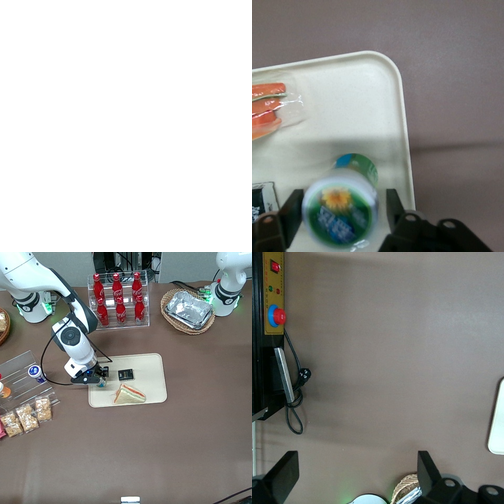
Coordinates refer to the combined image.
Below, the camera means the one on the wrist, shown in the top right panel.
Distance and direction, both horizontal and vertical, from the gripper's aim to the green gum at (340, 215) (cm)?
0.3 centimetres left and 0.5 centimetres down

Project the fingertip-to-cream tray at (347, 100) vector onto the approach axis: how long is it (cm)?
7.0 centimetres

camera to the green gum at (340, 215) distance pls
Report lengths in cm.
13.8 centimetres

